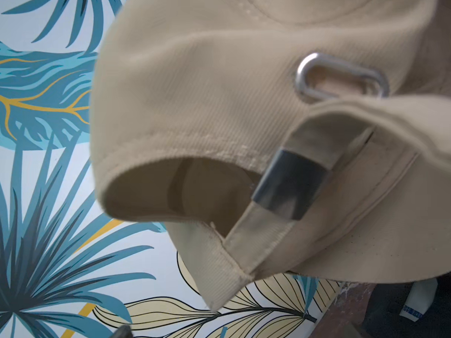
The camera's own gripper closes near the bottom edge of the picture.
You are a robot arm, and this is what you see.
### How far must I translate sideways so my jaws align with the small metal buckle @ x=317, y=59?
Right by 25 mm.

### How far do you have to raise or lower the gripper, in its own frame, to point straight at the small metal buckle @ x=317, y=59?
Up by 87 mm.

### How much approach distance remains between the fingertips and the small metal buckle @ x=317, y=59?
23 mm.

